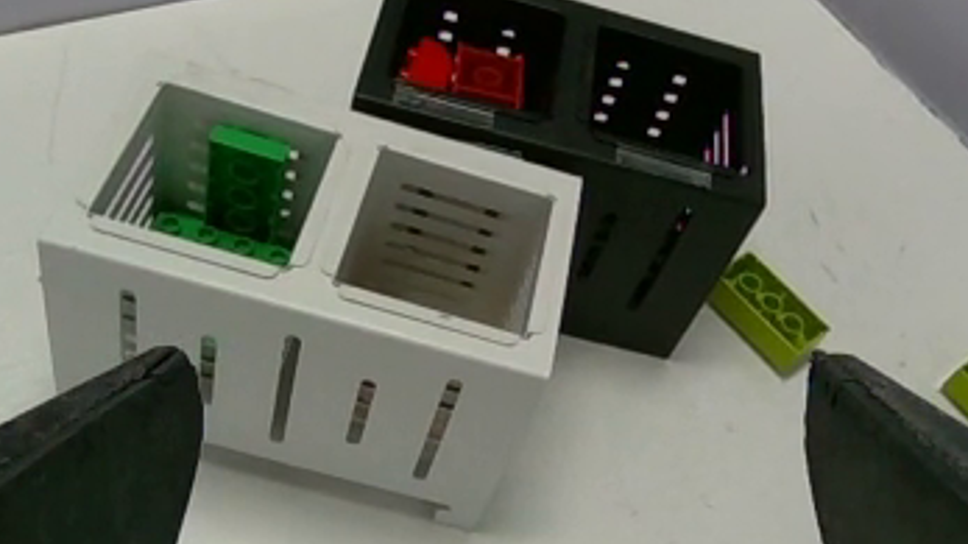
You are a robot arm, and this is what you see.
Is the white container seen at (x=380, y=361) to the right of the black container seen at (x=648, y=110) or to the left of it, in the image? Left
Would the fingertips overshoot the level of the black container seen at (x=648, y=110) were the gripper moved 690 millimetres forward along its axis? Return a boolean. True
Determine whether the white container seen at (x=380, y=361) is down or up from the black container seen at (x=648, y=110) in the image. Down
